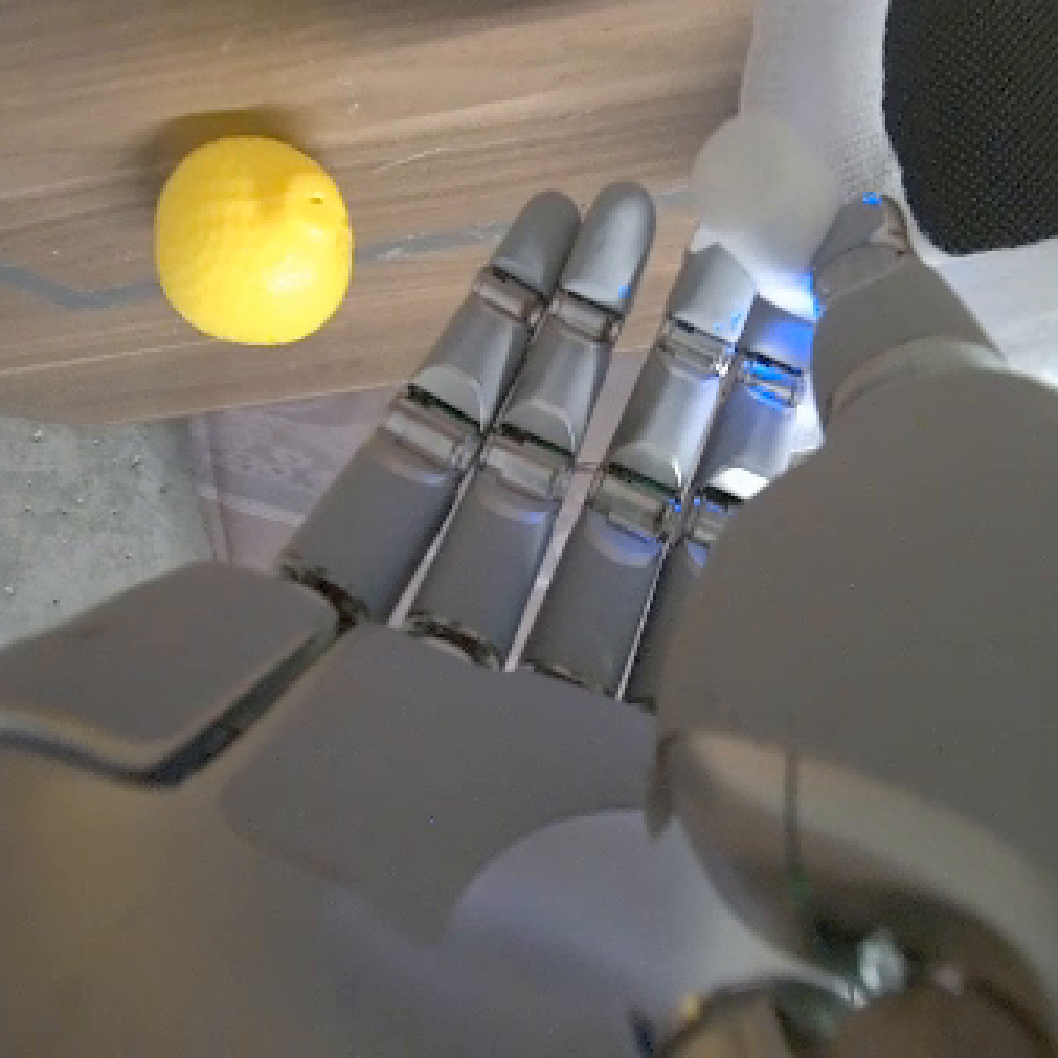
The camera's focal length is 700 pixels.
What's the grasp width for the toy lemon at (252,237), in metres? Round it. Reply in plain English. The real width of the toy lemon at (252,237) is roughly 0.06 m.
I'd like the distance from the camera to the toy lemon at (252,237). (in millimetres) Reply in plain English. The toy lemon at (252,237) sits 207 mm from the camera.
